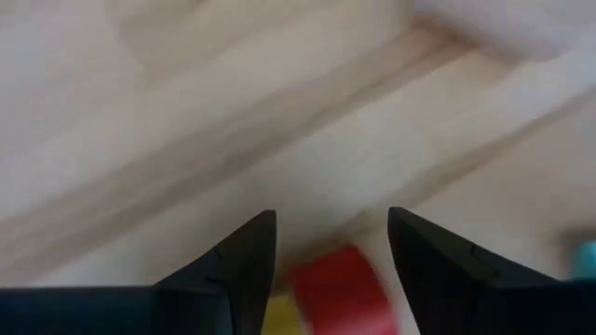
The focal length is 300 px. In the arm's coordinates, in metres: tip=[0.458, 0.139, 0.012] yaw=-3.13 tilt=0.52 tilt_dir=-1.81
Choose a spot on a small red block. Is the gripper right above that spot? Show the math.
Small red block: at (337, 284)
Spot straight below the gripper: (322, 220)
Error right in the image ≈ 0.001 m
Error up in the image ≈ -0.021 m
Image right, in the arm's axes = (cos(yaw), sin(yaw)) = (cos(-3.13), sin(-3.13)) = (-1.000, -0.012)
Image up, in the arm's axes = (-sin(yaw), cos(yaw)) = (0.012, -1.000)
Move = error right · image right + error up · image up = 0.001 · (-1.000, -0.012) + (-0.021) · (0.012, -1.000) = (-0.001, 0.021) m
Target = tip + move = (0.458, 0.139) + (-0.001, 0.021) = (0.457, 0.160) m
Distance to move = √((-0.001)² + 0.021²) = 0.021 m
Lined up (within 0.02 m)? 0.021 ≥ 0.02, so no
